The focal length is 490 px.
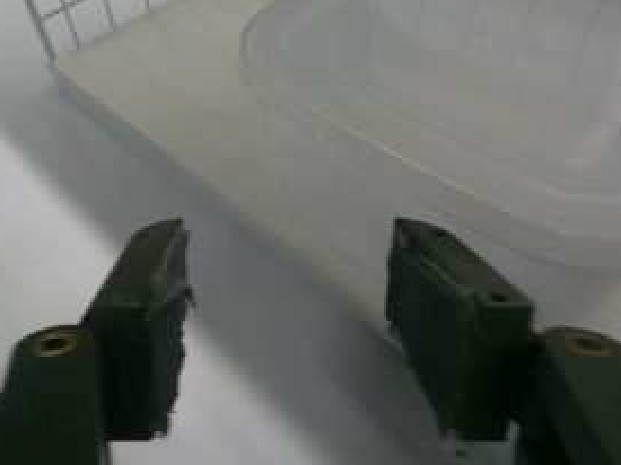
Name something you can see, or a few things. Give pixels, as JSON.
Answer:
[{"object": "translucent container", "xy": [493, 104]}]

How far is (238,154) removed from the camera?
20.4cm

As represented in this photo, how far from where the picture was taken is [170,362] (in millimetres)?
80

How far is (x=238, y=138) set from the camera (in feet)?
0.689

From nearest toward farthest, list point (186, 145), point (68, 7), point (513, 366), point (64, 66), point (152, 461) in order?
point (513, 366)
point (152, 461)
point (186, 145)
point (64, 66)
point (68, 7)

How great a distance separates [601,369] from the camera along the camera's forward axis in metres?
0.069

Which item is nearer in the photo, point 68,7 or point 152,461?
point 152,461

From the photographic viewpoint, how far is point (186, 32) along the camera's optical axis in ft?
0.859

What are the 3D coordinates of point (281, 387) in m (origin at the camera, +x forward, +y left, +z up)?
(0.162, 0.010, -0.051)

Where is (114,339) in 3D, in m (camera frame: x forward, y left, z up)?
(0.070, 0.029, -0.016)

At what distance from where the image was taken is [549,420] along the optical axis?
69 mm

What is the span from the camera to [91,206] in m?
0.205

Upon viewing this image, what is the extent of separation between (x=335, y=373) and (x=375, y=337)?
0.78 inches

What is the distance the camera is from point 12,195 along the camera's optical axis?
20.8 centimetres

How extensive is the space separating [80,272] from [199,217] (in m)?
0.053

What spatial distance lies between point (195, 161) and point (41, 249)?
0.241ft

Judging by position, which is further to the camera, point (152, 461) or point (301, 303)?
point (301, 303)

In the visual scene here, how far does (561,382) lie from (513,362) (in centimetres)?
1.0
